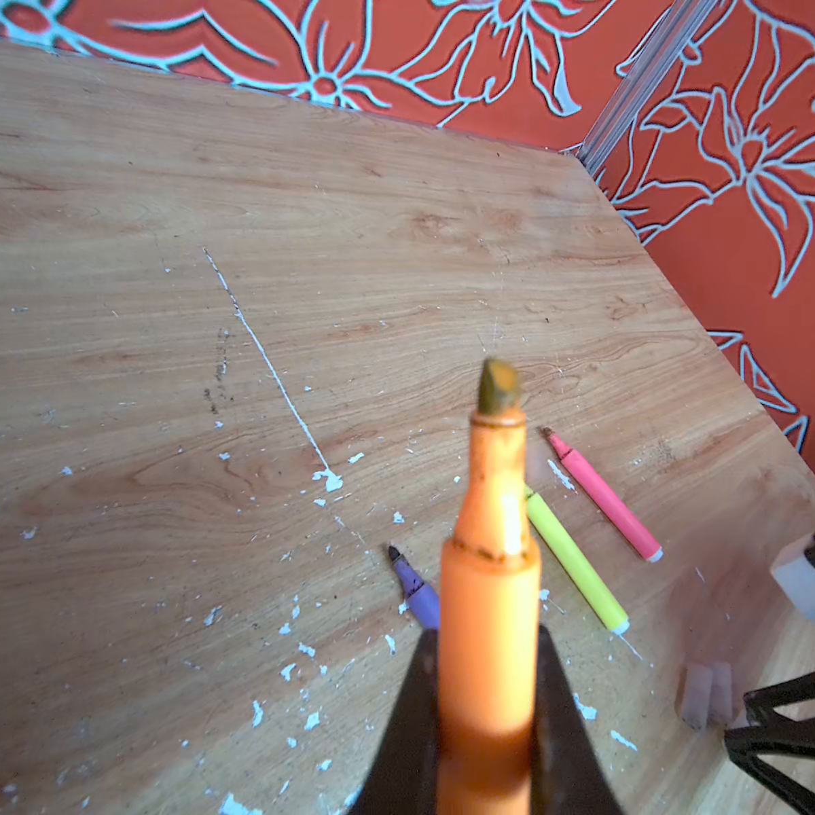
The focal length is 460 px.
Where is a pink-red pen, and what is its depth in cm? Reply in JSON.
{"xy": [596, 487], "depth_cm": 34.9}
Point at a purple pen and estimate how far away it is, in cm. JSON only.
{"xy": [420, 595], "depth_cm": 24.4}
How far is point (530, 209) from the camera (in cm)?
55.8
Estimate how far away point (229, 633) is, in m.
0.207
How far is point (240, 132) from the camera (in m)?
0.386
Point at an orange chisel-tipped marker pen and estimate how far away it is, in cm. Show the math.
Location: (492, 555)
Edges: (441, 586), (539, 589)
Span in the image = √((539 − 441)² + (589 − 586)²) = 98 px
True span ≈ 1.4 cm
Distance = focal length × true span / span in the image = 460 × 1.4 / 98 = 6.6 cm
